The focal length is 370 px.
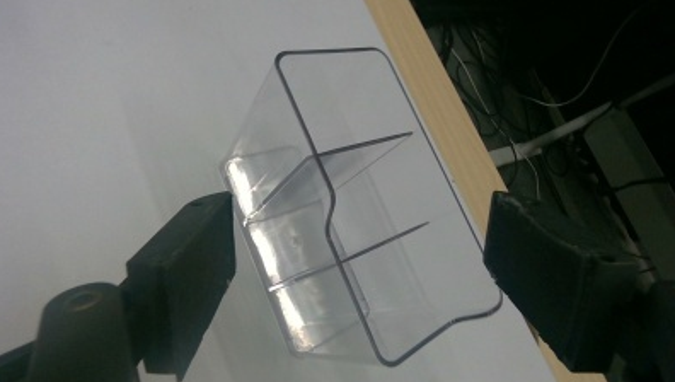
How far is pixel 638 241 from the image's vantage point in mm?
1643

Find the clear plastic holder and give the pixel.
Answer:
(343, 210)

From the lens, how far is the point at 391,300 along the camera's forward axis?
0.211 meters

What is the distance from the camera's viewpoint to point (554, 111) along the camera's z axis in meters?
1.513

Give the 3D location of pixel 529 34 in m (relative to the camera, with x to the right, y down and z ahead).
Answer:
(0.754, -0.615, 1.472)

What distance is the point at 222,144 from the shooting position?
9.11 inches

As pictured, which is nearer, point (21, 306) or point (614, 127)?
point (21, 306)

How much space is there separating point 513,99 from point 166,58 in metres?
1.706

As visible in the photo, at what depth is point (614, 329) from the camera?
6.7 cm

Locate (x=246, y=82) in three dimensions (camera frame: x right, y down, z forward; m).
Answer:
(-0.064, -0.075, 0.256)

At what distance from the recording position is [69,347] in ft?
0.166

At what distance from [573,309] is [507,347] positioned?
25.5 centimetres

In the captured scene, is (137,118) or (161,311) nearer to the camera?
(161,311)

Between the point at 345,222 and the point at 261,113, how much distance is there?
0.360 ft

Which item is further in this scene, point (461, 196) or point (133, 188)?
point (461, 196)

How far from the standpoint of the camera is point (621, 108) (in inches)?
48.94

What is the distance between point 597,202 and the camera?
174.5 cm

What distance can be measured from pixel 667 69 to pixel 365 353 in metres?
1.545
